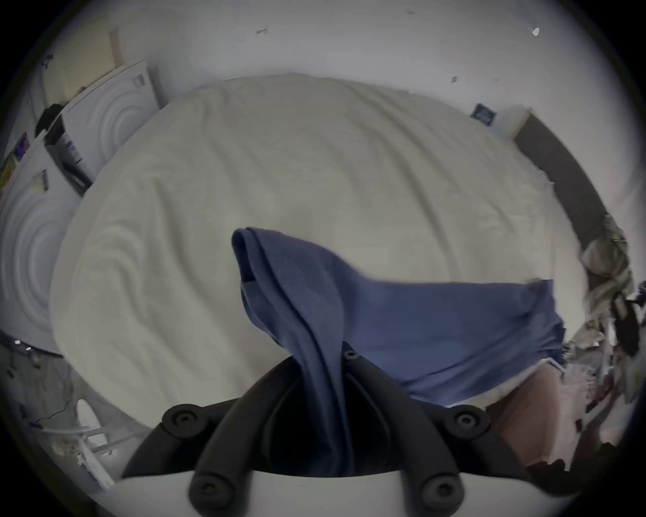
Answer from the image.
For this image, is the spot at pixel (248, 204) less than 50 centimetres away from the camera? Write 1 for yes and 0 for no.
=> 1
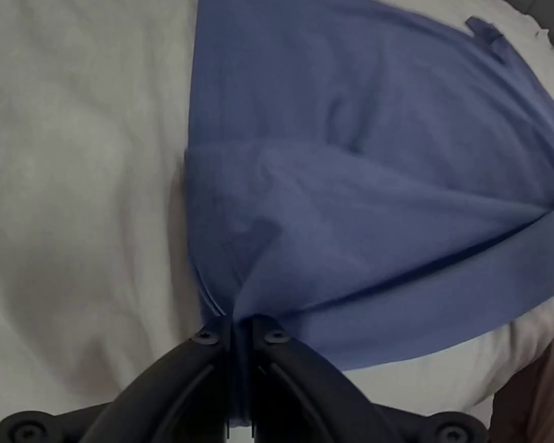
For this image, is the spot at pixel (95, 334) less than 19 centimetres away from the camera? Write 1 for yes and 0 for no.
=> 1
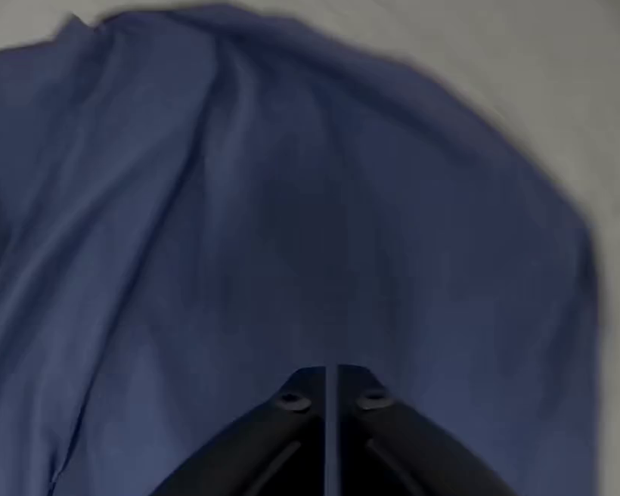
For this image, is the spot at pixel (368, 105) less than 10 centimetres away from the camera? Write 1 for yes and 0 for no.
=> 0
